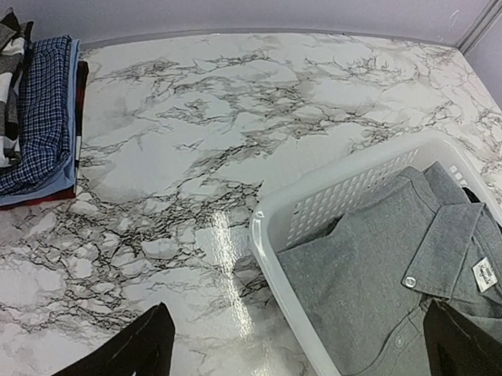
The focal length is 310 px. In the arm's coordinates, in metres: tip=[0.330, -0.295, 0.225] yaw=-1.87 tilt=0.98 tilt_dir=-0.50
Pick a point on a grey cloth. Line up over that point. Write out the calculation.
Grey cloth: pixel (364, 281)
Where the gripper would land: (240, 325)
Gap right in the picture ≈ 0.097 m
Gap up in the picture ≈ 0.037 m
Picture right, in the arm's axes = (cos(yaw), sin(yaw)) = (cos(-1.87), sin(-1.87)) = (-0.295, -0.956)
Picture up, in the arm's axes = (-sin(yaw), cos(yaw)) = (0.956, -0.295)
Move = gap right × picture right + gap up × picture up = 0.097 × (-0.295, -0.956) + 0.037 × (0.956, -0.295) = (0.007, -0.104) m
Goal = tip + move = (0.330, -0.295) + (0.007, -0.104) = (0.337, -0.399) m
Distance to move = √(0.007² + (-0.104)²) = 0.104 m
Lined up already (within 0.02 m)? 0.104 ≥ 0.02, so no
